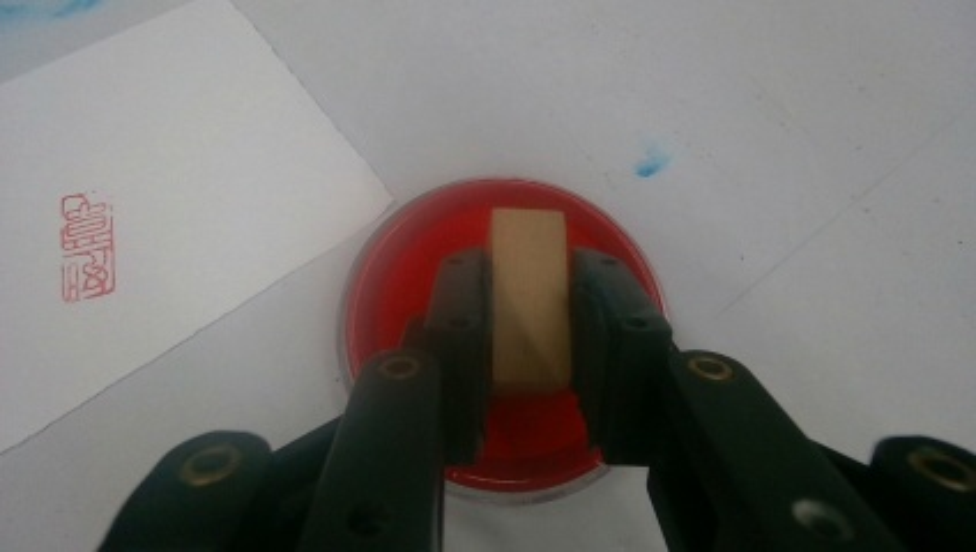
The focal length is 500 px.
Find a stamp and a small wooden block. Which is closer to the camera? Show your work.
Stamp: pixel (86, 226), depth: about 13.4 cm
Small wooden block: pixel (530, 279), depth: about 9.7 cm
Depths: 9.7 < 13.4
Closer: small wooden block
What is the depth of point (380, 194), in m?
0.143
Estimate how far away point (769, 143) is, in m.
0.159
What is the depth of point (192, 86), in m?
0.152
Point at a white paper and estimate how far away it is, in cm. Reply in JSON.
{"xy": [178, 157], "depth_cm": 14.3}
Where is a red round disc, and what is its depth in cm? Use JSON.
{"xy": [537, 454], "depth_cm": 10.9}
